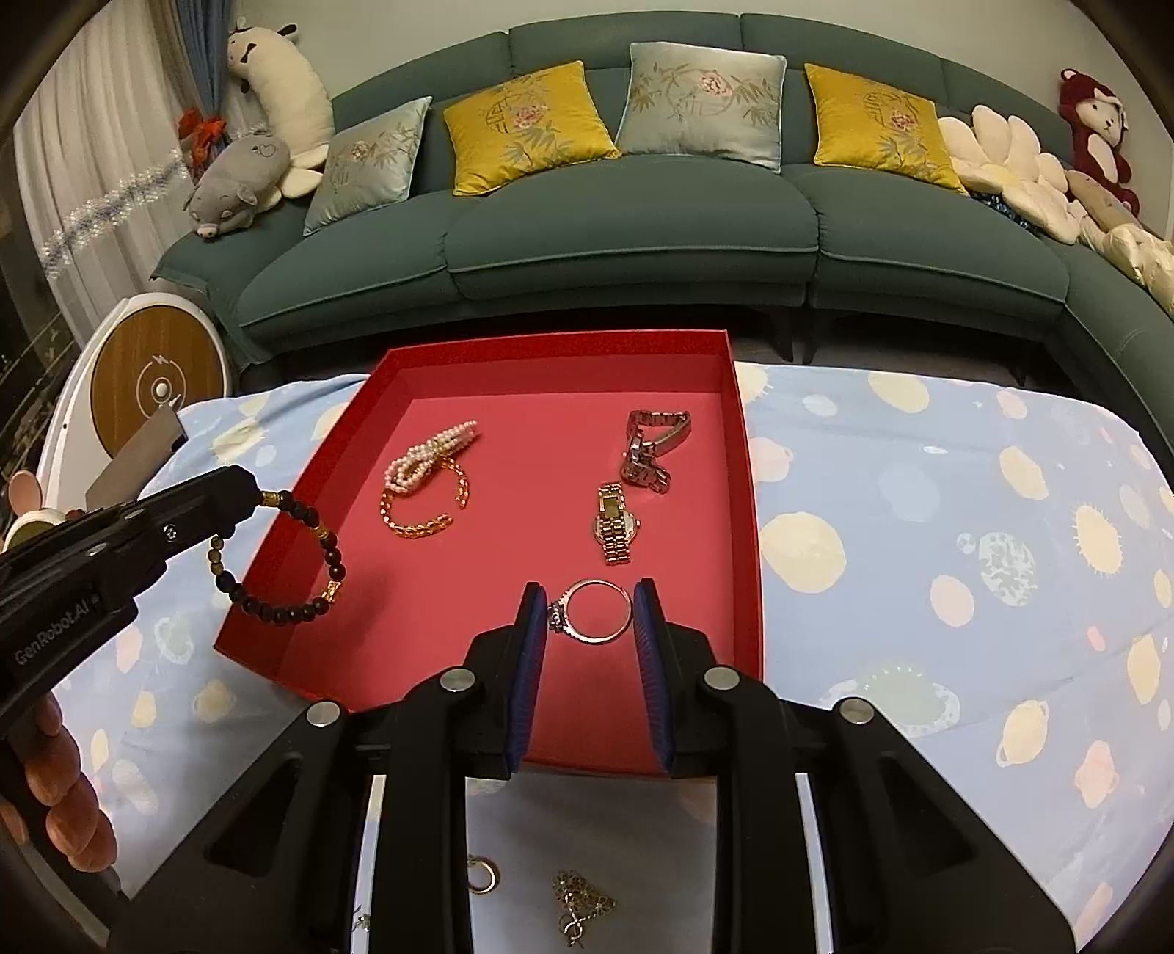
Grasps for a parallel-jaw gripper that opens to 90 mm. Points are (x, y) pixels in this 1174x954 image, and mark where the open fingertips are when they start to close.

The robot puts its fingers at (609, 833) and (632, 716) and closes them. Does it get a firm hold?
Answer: Yes

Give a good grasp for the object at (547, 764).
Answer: [[602, 804], [610, 742]]

